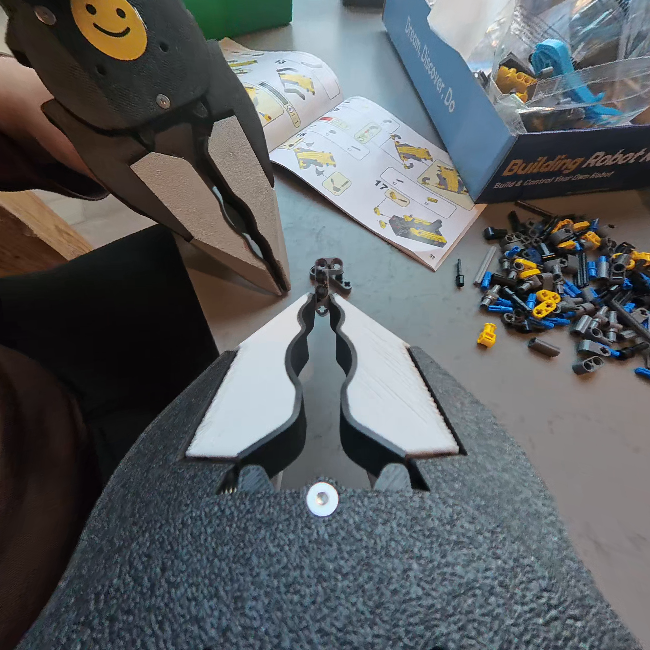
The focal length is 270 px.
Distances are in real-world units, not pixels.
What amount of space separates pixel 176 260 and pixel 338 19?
0.384 meters

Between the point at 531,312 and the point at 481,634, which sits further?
the point at 531,312

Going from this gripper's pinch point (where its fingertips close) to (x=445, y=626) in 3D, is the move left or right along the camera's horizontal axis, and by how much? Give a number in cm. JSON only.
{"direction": "right", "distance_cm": 1.7}

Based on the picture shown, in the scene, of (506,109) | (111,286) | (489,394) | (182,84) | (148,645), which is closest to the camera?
(148,645)

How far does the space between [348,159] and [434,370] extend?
224 mm

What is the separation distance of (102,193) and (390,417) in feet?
0.987

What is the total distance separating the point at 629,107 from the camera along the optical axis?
20.3 cm

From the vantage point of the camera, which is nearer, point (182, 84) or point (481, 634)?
point (481, 634)

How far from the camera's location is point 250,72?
0.264 meters

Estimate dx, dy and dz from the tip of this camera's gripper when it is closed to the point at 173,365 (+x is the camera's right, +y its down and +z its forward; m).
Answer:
(-0.176, 0.061, 0.165)

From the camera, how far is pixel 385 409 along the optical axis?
2.93 inches

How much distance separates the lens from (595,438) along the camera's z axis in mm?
163

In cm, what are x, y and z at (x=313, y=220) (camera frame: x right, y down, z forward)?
(-0.9, -8.6, 22.4)

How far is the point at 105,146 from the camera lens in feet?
0.409

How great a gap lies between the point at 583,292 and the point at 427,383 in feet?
0.653

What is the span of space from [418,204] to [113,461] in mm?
343

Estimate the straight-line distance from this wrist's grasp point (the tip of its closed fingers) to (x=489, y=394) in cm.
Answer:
12.0

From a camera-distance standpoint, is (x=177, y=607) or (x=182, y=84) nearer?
(x=177, y=607)

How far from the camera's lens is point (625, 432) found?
0.165 meters

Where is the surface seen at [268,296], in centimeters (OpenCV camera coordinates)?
(-4.0, -2.0, 19.3)

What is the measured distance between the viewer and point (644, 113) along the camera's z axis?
278mm

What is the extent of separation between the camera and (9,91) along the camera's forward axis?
0.146 m

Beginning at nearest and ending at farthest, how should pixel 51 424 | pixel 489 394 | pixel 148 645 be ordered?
pixel 148 645
pixel 489 394
pixel 51 424

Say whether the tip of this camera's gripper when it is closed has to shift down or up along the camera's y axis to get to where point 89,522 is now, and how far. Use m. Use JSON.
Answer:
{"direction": "down", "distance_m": 0.052}

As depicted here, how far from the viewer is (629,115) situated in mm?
212

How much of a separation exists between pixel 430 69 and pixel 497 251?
0.200m

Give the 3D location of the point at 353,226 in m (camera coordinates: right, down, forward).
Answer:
(0.023, -0.081, 0.223)
